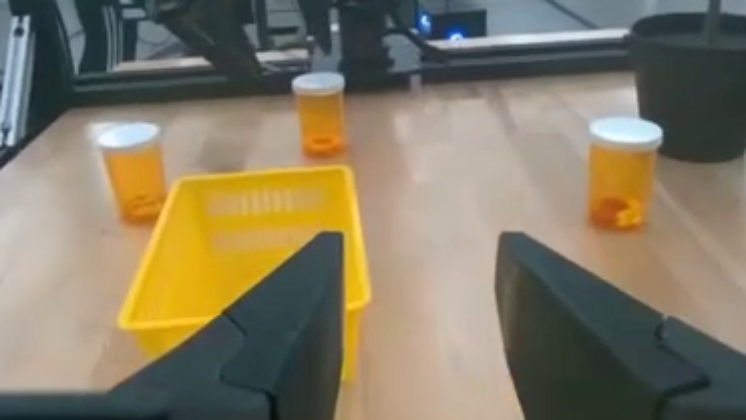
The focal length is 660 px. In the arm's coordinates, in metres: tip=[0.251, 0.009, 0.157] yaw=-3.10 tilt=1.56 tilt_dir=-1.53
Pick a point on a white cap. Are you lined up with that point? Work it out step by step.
White cap: at (626, 133)
Where the gripper would land if it went straight down: below the image
Offset right in the image ≈ 0.154 m
Offset up in the image ≈ 0.307 m
Image right, in the arm's axes = (cos(yaw), sin(yaw)) = (cos(-3.10), sin(-3.10)) = (-0.999, -0.042)
Image up, in the arm's axes = (-sin(yaw), cos(yaw)) = (0.042, -0.999)
Move = offset right × image right + offset up × image up = 0.154 × (-0.999, -0.042) + 0.307 × (0.042, -0.999) = (-0.141, -0.313) m
New position = tip + move = (0.251, 0.009) + (-0.141, -0.313) = (0.110, -0.304) m
Length of the move = √((-0.141)² + (-0.313)²) = 0.343 m
Lined up (within 0.02 m)? 0.343 ≥ 0.02, so no
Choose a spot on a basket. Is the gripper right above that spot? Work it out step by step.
Basket: at (240, 220)
Where the gripper would land if it went straight down: below the image
Offset right in the image ≈ -0.098 m
Offset up in the image ≈ 0.277 m
Image right, in the arm's axes = (cos(yaw), sin(yaw)) = (cos(-3.10), sin(-3.10)) = (-0.999, -0.042)
Image up, in the arm's axes = (-sin(yaw), cos(yaw)) = (0.042, -0.999)
Move = offset right × image right + offset up × image up = -0.098 × (-0.999, -0.042) + 0.277 × (0.042, -0.999) = (0.110, -0.273) m
New position = tip + move = (0.251, 0.009) + (0.110, -0.273) = (0.361, -0.264) m
Length of the move = √(0.110² + (-0.273)²) = 0.294 m
Lined up (within 0.02 m)? 0.294 ≥ 0.02, so no
